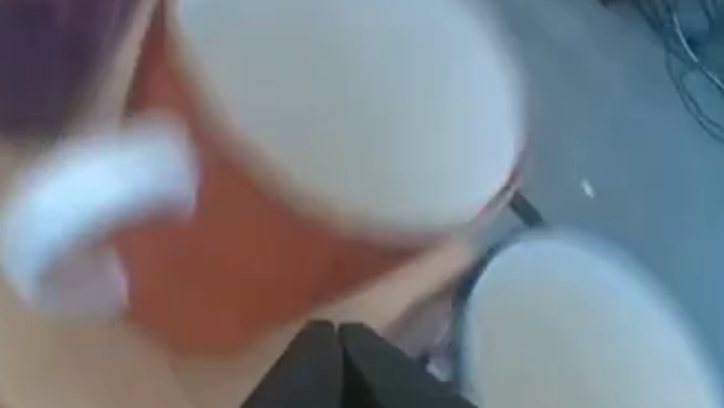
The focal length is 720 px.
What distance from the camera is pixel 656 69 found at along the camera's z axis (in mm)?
2230

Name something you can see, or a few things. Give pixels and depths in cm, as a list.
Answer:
- reddish-brown mug (319, 114): 16.1 cm
- white mug (585, 393): 17.8 cm

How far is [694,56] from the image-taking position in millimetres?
2310

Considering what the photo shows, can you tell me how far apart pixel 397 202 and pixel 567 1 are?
221.2 centimetres

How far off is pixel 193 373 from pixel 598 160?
1.777m

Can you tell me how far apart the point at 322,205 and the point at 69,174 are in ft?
0.168

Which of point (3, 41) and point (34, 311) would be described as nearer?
point (3, 41)

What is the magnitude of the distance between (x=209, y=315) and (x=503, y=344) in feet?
0.256

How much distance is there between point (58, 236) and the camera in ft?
0.446

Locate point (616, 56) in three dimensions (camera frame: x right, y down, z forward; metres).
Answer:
(0.716, -0.416, 2.169)

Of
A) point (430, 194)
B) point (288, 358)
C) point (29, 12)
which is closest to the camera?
point (288, 358)

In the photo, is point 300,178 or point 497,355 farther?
point 497,355

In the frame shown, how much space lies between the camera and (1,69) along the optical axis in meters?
0.204

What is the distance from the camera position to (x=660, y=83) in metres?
2.207

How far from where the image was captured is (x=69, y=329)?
0.723ft

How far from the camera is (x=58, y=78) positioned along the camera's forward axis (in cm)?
21.5

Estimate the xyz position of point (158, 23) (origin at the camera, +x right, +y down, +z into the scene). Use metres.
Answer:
(-0.044, -0.039, 0.153)

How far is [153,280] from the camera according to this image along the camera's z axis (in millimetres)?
189
